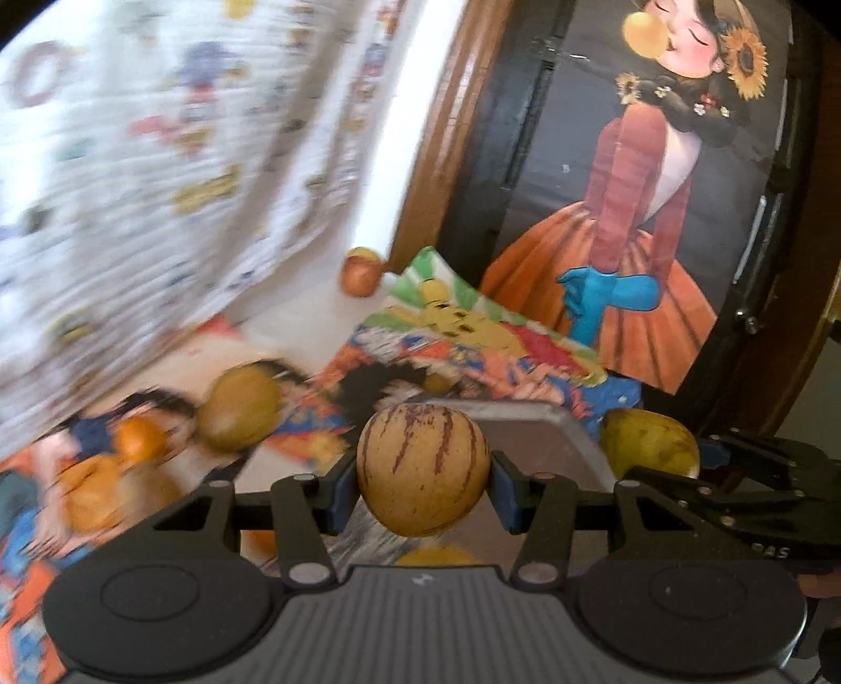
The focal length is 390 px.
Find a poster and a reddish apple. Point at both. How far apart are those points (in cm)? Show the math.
Poster: at (657, 211), depth: about 71.7 cm
Reddish apple: at (360, 271), depth: about 56.2 cm
Gap in the image plane: about 65.7 cm
Depth gap = 71.7 - 56.2 = 15.5 cm
Total distance = sqrt(gap in the image plane^2 + depth gap^2) = sqrt(65.7^2 + 15.5^2) = 67.5 cm
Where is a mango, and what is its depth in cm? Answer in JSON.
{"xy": [649, 445], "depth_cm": 18.5}
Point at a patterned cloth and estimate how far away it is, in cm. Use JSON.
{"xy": [132, 174], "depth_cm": 16.2}
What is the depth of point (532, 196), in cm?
77.2
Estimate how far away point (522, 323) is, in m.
0.674
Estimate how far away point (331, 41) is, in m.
0.295
